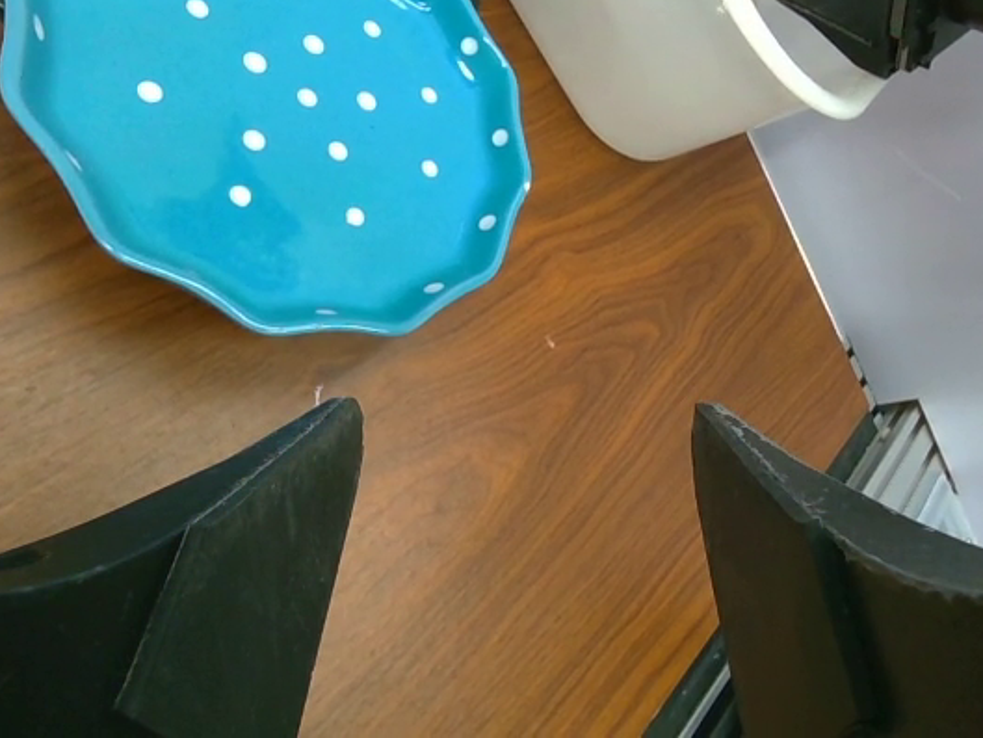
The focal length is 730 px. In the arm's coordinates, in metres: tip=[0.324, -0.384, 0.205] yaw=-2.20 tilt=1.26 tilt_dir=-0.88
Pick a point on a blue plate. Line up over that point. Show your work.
Blue plate: at (270, 105)
Where the gripper would land: (253, 481)
Error right in the picture: about -0.029 m, ignoring height (the point only appears right of the landing spot because of the viewpoint)
Error up in the picture: about 0.133 m
Picture right, in the arm's axes = (cos(yaw), sin(yaw)) = (cos(-2.20), sin(-2.20)) = (-0.589, -0.808)
Picture up, in the arm's axes = (-sin(yaw), cos(yaw)) = (0.808, -0.589)
Move = error right * picture right + error up * picture up = -0.029 * (-0.589, -0.808) + 0.133 * (0.808, -0.589) = (0.125, -0.055) m
New position = tip + move = (0.324, -0.384) + (0.125, -0.055) = (0.449, -0.439) m
Distance to move = sqrt(0.125^2 + (-0.055)^2) = 0.137 m
Lined up before moving (within 0.02 m)? 0.137 >= 0.02, so no
